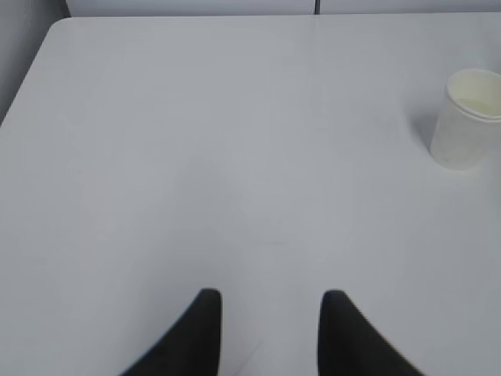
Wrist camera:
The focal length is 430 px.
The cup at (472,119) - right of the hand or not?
Yes.
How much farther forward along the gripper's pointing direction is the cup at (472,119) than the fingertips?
30.1 cm.
